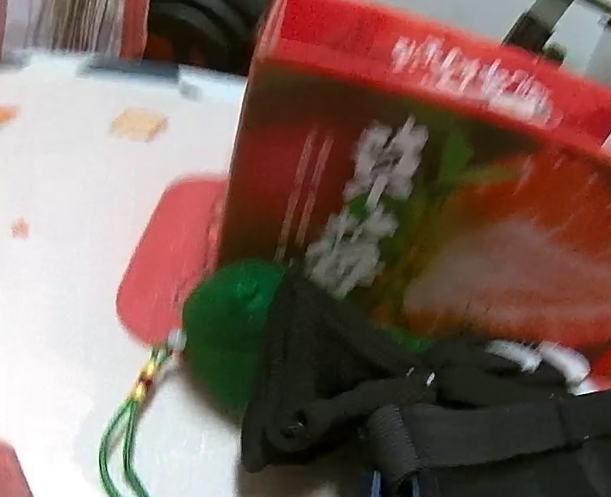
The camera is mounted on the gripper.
Can you tell how far point x=424, y=142 is from the camera?
Answer:
0.23 m.
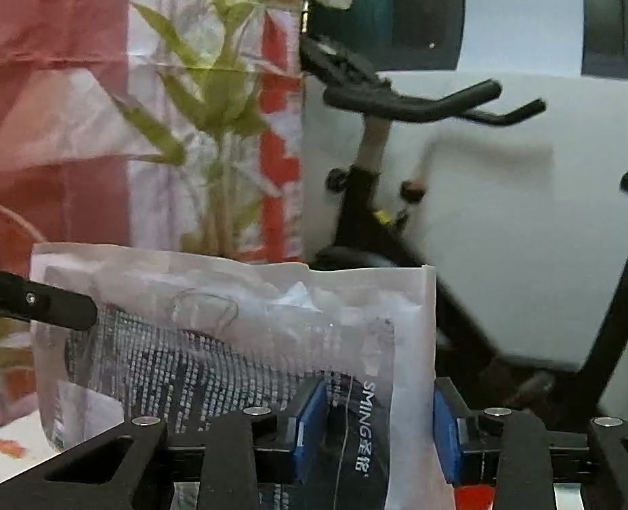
Can you tell how far point x=524, y=489 is from the camera?
Answer:
0.07 m.
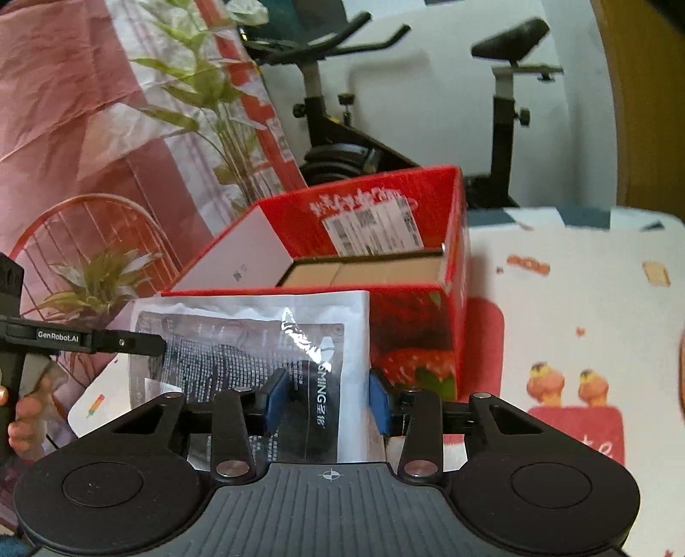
Can you tell how far point x=409, y=375 is from the camera?
Answer:
0.25 m.
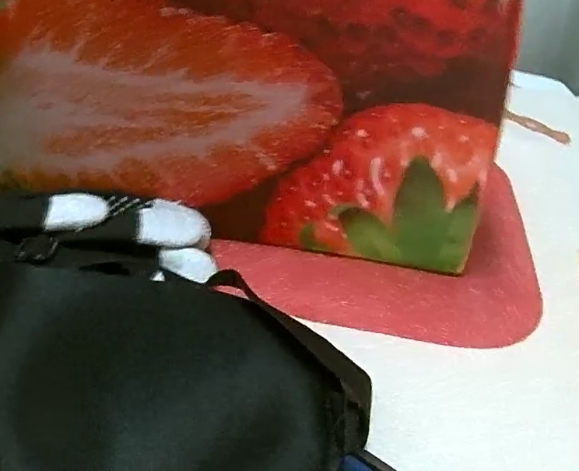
Can you tell how far point x=257, y=435 is from the camera?
Answer:
0.15 m.
